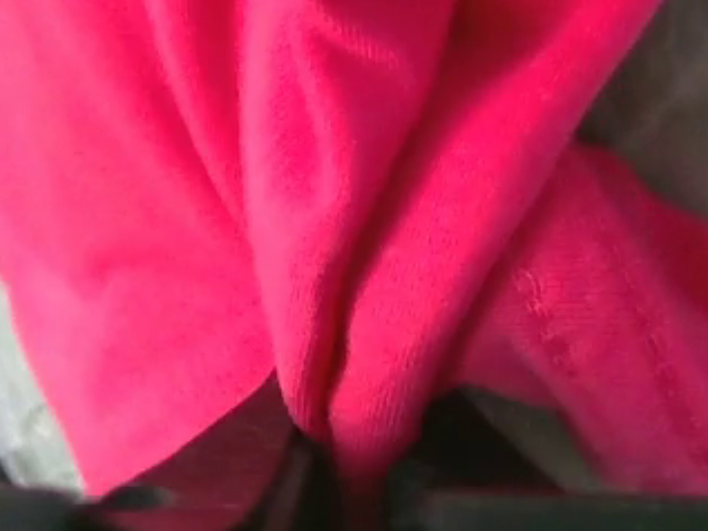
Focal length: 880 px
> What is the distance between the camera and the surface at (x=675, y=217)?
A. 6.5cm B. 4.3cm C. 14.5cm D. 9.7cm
D.
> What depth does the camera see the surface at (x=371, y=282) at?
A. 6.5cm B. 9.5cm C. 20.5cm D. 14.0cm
B.
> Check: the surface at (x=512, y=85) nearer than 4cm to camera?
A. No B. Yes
A.
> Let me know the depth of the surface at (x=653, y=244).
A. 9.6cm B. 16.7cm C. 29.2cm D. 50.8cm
A.
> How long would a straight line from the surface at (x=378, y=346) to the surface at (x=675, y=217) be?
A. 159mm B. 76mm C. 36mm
C.
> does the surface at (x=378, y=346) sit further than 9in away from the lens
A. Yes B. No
B.
